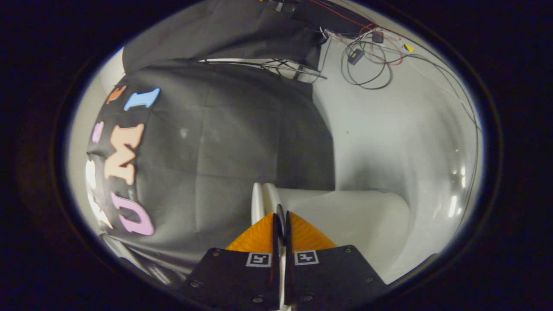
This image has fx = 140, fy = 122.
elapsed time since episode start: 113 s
(1) what depth is the spot located at [216, 151] at
In meters, please. Just the number.
Solution: 0.580
(2) whether the spot at pixel [369, 114] is farther from the viewer than the spot at pixel [203, 244]
(Y/N)
Solution: N
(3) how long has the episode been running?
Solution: The episode has been running for 113 s.
(4) How far apart, point to point, are the spot at pixel [373, 144] and the spot at pixel [170, 143] (meters)? Just the number.
Solution: 0.871
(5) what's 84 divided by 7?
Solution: 84 divided by 7 is 12.
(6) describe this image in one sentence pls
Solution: A fisheye view shows a gripper with orange fingers near a white container, with dark cloth carrying colored letters on the left and loose wires on a pale surface at upper right.
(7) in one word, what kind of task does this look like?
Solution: Manipulation
(8) How far off is the spot at pixel [228, 108] from the spot located at [216, 151] (meters)? Just the number.
Solution: 0.245
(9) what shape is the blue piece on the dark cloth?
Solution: like a capital letter I
